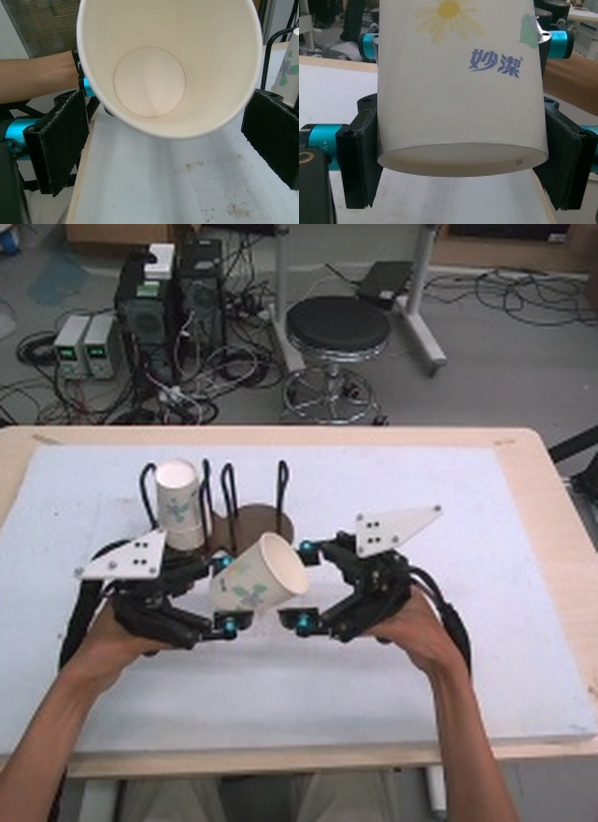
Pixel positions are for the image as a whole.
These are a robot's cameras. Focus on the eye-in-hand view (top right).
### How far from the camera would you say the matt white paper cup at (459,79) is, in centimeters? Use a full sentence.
In camera coordinates, the matt white paper cup at (459,79) has a depth of 7cm.

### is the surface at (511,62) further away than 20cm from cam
No.

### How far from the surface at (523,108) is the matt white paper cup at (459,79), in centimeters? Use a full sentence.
A string stretched from the matt white paper cup at (459,79) to the surface at (523,108) would measure 2cm.

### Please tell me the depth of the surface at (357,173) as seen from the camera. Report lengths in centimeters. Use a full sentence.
The surface at (357,173) has a depth from the camera of 7cm.

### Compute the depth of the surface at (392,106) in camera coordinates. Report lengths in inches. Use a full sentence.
The distance between the lens and the surface at (392,106) is 3in.

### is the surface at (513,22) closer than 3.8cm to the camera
No.

